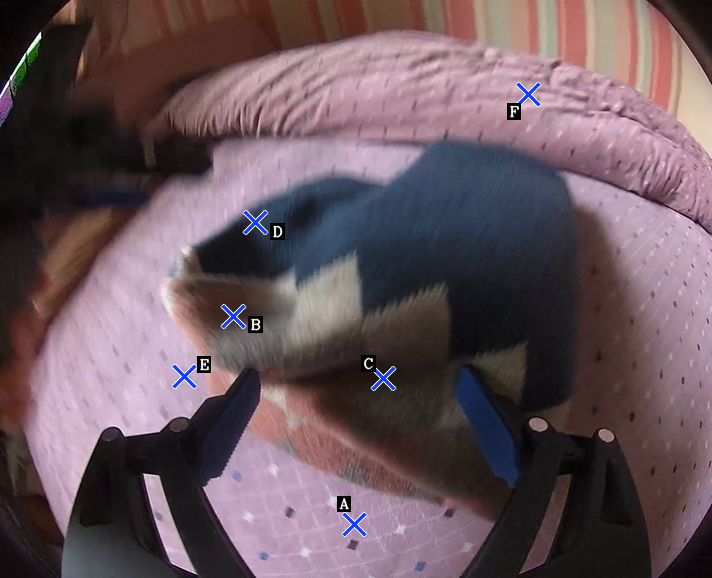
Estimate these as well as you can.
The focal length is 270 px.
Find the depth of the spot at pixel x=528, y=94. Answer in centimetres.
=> From the viewpoint of this photo, the spot at pixel x=528, y=94 is 29.6cm away.
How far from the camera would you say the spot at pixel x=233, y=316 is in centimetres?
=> The distance from the camera to the spot at pixel x=233, y=316 is 12.5cm.
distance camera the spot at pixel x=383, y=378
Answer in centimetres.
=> The distance between the lens and the spot at pixel x=383, y=378 is 12.3cm.
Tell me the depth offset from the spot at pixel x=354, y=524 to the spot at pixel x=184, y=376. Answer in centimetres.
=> Subtracting the depth of the spot at pixel x=354, y=524 from that of the spot at pixel x=184, y=376 gives 9.1cm.
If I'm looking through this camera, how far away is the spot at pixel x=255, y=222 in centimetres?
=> Relative to the camera, the spot at pixel x=255, y=222 sits at a depth of 22.8cm.
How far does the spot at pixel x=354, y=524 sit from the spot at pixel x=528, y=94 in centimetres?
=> A string stretched from the spot at pixel x=528, y=94 to the spot at pixel x=354, y=524 would measure 58.7cm.
